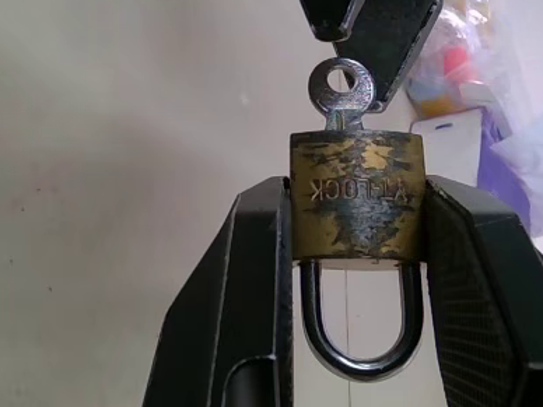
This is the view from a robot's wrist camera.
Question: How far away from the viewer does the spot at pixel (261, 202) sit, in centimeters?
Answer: approx. 8.9 cm

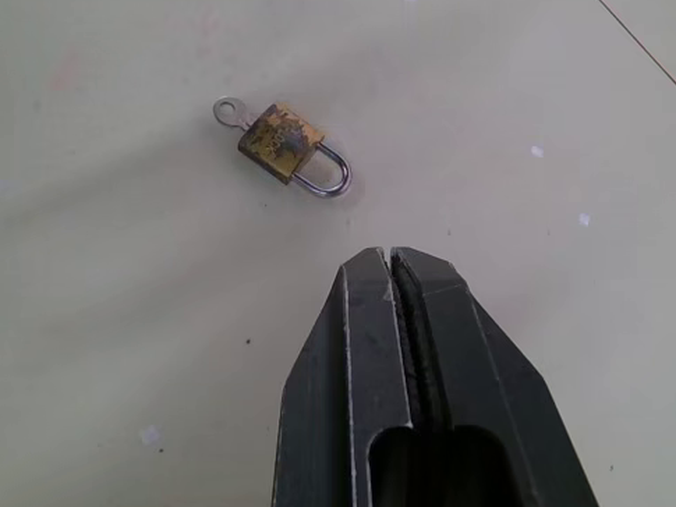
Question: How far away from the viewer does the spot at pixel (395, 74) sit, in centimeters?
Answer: approx. 23.2 cm

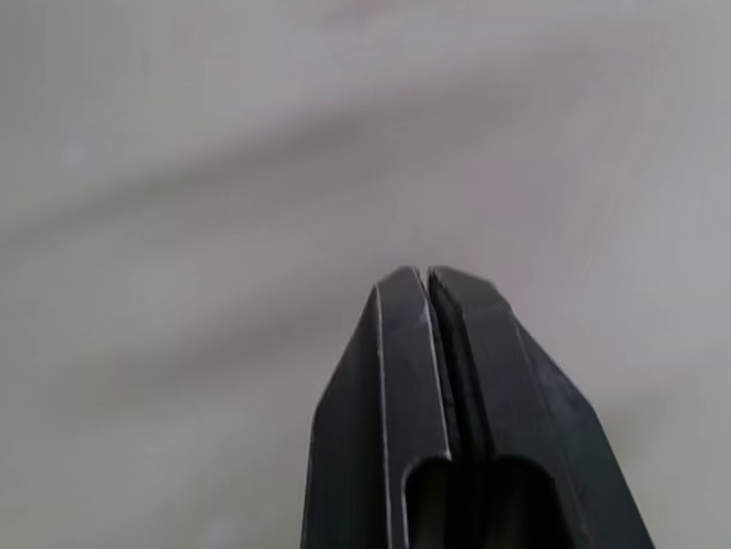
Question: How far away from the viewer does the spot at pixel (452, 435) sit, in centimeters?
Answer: approx. 6.4 cm

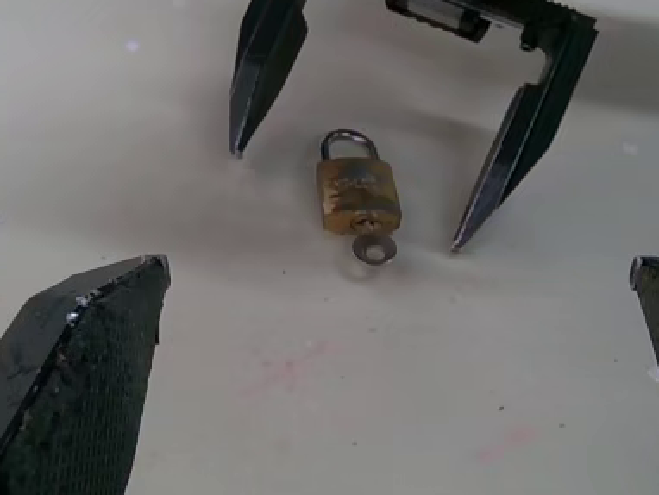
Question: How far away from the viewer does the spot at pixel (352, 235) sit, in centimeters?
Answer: approx. 19.5 cm

